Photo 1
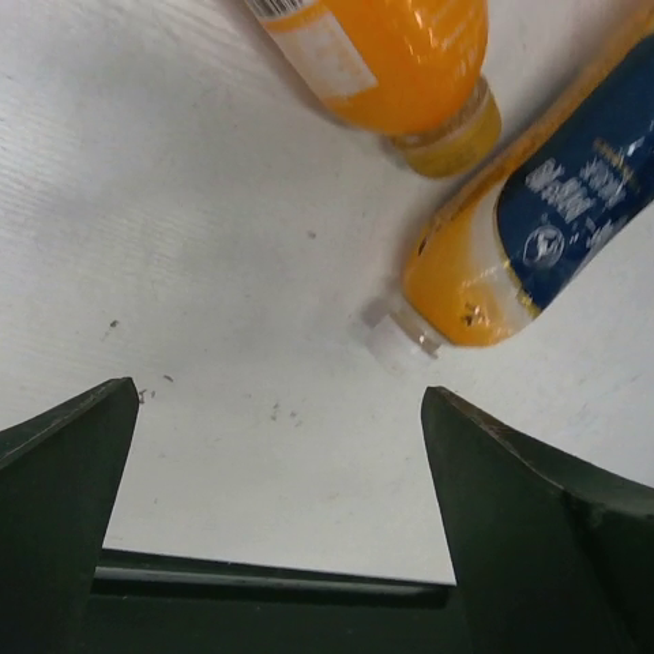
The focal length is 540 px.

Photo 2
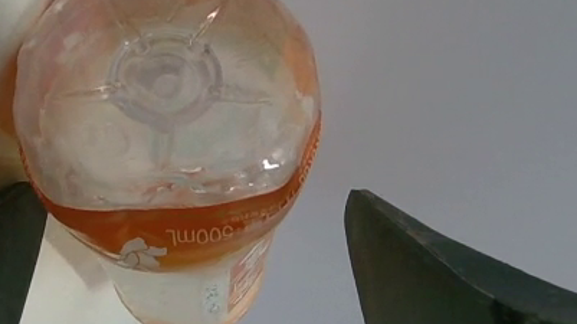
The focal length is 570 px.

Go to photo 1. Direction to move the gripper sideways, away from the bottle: left.
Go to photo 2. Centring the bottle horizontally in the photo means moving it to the right.
